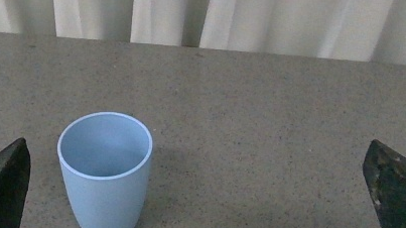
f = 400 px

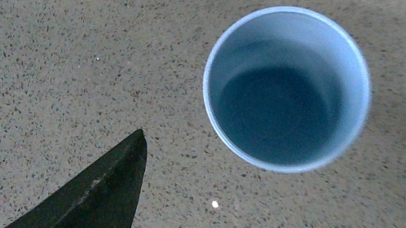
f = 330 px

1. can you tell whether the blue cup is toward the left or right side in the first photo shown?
left
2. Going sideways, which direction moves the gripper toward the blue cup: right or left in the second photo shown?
right
